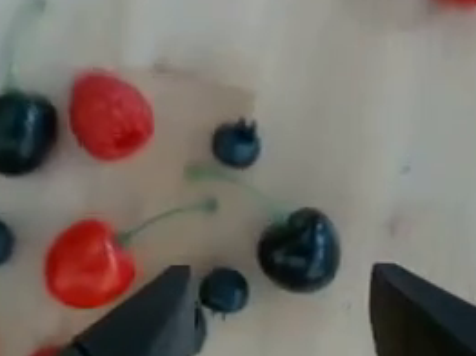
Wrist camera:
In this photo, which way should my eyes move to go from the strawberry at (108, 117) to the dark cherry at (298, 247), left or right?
Right
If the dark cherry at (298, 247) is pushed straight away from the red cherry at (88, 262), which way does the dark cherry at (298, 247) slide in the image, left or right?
Right
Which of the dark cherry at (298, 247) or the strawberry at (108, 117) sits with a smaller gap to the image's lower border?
The dark cherry
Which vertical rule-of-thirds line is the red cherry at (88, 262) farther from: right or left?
Right
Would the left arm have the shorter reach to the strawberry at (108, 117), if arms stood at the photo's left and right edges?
Yes
